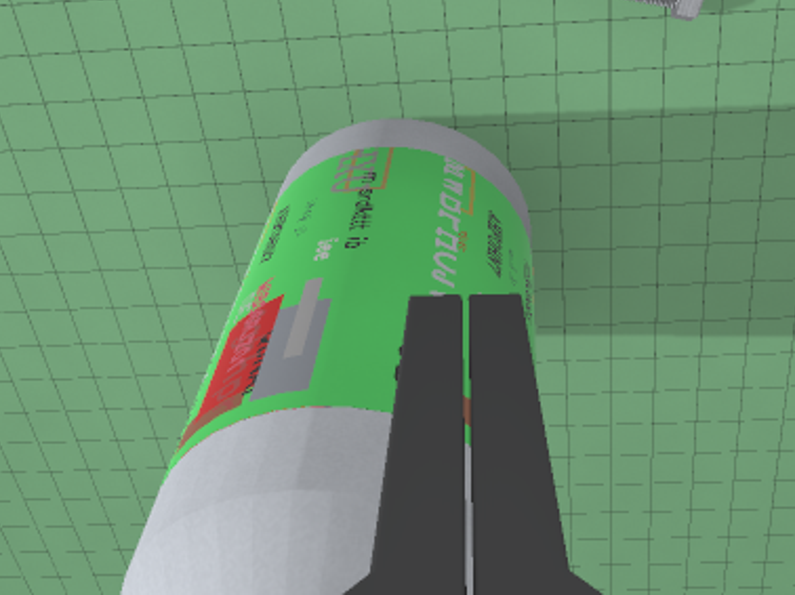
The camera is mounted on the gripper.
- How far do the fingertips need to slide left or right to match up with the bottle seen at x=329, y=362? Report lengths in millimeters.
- I'd say 22 mm to the left.
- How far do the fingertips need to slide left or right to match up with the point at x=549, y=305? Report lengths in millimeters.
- I'd say 24 mm to the right.
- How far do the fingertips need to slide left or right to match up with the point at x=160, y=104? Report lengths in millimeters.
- I'd say 73 mm to the left.
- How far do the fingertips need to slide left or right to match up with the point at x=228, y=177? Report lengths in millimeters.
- I'd say 59 mm to the left.
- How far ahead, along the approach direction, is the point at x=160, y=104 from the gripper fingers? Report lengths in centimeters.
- About 12 cm along the axis.
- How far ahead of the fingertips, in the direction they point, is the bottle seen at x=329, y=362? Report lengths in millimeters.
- The bottle seen at x=329, y=362: 25 mm.
